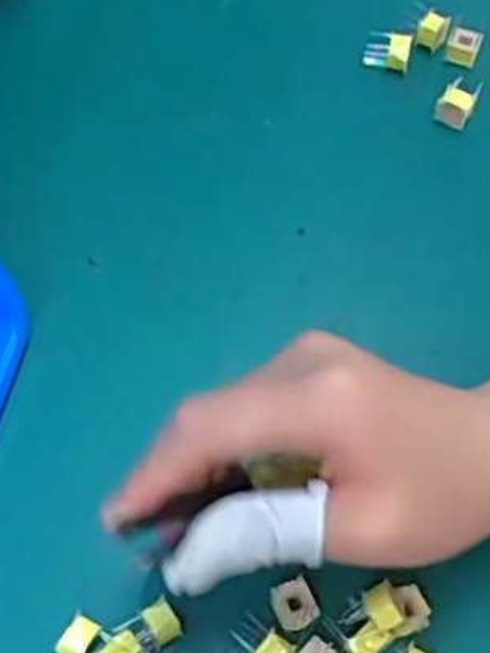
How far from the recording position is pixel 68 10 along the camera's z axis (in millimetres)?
494

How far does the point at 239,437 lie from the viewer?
0.255 metres

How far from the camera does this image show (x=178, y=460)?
0.256m

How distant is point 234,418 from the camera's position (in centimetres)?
25.5

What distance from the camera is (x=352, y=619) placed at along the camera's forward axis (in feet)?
1.071

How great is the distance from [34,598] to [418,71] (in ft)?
1.064

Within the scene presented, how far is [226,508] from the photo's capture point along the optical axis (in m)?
0.267

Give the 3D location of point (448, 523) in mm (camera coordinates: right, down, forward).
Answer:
(62, 60, 273)

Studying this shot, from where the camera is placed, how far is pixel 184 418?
255 mm

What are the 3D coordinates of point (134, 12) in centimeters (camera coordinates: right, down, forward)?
(-6.1, -17.1, 50.8)

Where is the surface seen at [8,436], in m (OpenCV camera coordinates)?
(-0.101, 0.047, 0.379)

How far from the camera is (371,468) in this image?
26.0 centimetres

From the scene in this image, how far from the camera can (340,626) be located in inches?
12.84

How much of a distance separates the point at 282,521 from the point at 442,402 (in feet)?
0.208
